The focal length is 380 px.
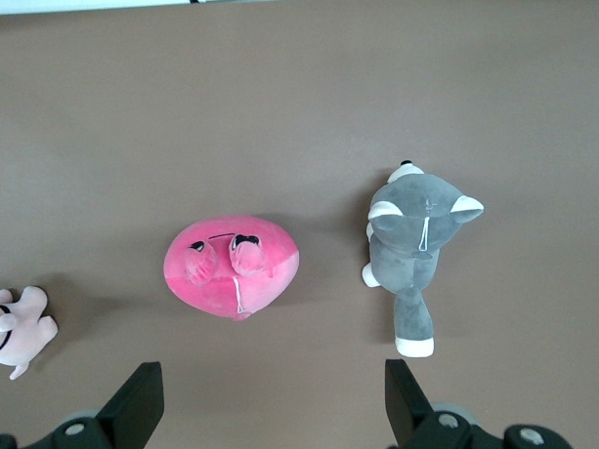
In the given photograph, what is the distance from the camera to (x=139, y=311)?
63.2 centimetres

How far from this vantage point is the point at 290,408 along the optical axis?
0.649 metres

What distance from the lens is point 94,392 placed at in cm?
64.5

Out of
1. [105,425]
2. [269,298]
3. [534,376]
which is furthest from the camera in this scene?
[534,376]

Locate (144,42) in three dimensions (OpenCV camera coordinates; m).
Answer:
(-0.244, -0.287, 0.594)

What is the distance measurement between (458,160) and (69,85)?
0.634 m

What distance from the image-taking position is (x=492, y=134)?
606 millimetres

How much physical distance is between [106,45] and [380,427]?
2.558 ft

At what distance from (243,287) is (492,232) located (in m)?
0.417

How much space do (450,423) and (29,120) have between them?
725mm

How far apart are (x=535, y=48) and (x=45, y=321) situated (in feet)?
2.963

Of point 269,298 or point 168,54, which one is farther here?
point 168,54

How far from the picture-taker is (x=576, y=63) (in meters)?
0.596

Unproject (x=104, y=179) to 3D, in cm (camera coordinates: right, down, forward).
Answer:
(-31.7, -7.4, 61.2)

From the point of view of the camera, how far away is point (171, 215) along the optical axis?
0.617m

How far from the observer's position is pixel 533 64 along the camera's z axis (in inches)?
23.47

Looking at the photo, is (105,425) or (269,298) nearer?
(105,425)

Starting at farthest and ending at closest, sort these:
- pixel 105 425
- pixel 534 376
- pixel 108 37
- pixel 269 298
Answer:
pixel 534 376, pixel 108 37, pixel 269 298, pixel 105 425

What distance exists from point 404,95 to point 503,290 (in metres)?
0.363

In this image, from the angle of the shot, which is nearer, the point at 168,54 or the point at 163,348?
the point at 168,54

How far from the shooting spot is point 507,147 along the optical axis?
60.8cm

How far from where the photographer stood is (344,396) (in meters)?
0.647

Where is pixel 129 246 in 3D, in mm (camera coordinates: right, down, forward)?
(-281, 37, 622)
